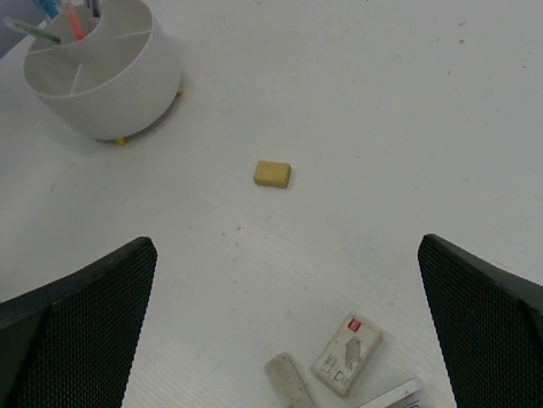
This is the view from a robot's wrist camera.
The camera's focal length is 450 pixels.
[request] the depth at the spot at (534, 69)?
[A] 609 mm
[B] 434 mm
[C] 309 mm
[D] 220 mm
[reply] B
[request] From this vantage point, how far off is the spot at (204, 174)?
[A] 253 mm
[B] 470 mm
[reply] B
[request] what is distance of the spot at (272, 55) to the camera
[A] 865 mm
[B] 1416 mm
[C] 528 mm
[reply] C
